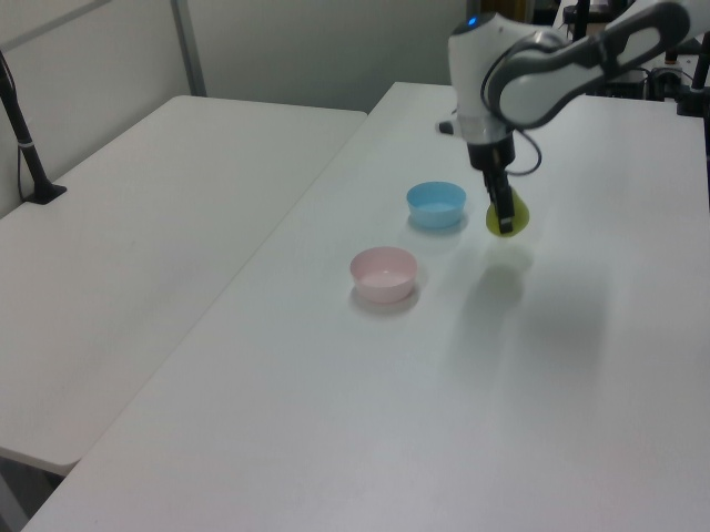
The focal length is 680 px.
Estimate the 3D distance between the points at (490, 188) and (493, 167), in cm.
4.7
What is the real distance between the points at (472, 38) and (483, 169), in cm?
21.7
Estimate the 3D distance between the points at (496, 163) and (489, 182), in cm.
4.7
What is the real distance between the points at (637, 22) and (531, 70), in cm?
13.6
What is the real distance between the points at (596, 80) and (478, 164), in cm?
26.2
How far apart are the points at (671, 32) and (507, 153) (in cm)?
31.2
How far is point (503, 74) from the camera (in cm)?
91.8
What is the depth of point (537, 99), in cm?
90.2
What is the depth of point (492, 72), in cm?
99.9
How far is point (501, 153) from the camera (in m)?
1.082
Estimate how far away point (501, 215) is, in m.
1.113
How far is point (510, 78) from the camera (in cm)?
90.6
